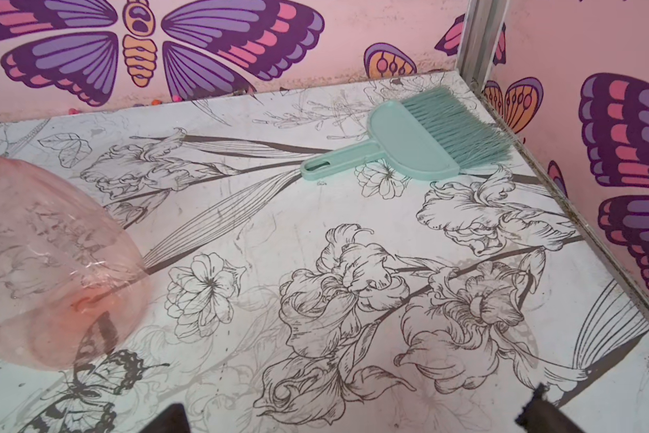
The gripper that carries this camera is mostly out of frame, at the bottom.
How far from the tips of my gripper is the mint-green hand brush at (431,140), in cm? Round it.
approx 29 centimeters
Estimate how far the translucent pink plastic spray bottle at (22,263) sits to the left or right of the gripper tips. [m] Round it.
Estimate: 0.16 meters to the left.
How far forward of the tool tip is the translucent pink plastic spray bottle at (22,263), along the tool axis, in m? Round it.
0.08 meters forward.
